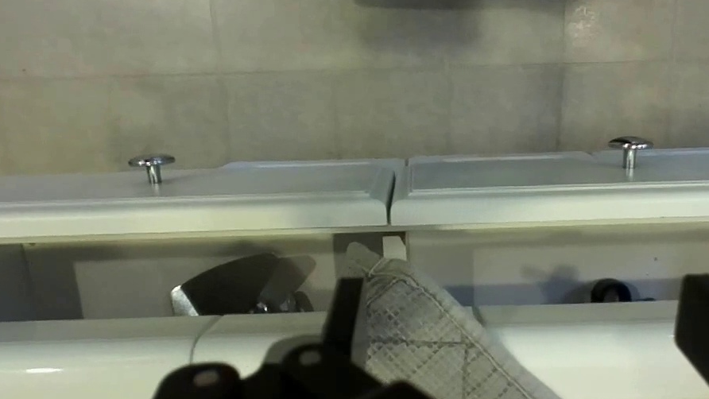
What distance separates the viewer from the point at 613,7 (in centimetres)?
111.0

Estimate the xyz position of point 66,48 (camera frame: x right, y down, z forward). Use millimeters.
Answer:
(-607, -319, 1331)

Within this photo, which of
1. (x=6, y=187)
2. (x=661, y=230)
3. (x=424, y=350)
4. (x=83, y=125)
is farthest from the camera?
(x=83, y=125)

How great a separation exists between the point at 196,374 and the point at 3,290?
19.04 inches

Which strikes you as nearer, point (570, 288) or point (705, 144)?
point (570, 288)

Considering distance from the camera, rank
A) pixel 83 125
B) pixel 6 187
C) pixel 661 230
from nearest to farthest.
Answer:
pixel 661 230
pixel 6 187
pixel 83 125

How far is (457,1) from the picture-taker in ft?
3.77

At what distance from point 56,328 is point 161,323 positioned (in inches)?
2.48

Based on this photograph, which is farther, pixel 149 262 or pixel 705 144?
pixel 705 144

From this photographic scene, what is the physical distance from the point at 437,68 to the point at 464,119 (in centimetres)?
11.6

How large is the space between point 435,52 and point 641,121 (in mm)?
443

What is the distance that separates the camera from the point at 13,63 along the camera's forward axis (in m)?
1.36

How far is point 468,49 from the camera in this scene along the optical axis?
1.16 m

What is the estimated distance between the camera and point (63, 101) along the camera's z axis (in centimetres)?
135.7

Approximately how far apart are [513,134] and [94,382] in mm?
997

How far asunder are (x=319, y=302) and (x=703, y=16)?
3.355ft

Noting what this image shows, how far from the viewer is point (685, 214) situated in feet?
1.10

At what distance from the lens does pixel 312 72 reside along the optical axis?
123.4 centimetres

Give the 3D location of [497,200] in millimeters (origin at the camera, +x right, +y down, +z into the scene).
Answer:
(87, 1, 348)

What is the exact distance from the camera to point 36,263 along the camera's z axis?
1.782 ft

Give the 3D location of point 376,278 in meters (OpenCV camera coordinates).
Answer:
(0.011, 0.040, 0.293)

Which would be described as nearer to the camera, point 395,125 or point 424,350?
point 424,350

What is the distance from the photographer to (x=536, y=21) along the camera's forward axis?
3.721 ft
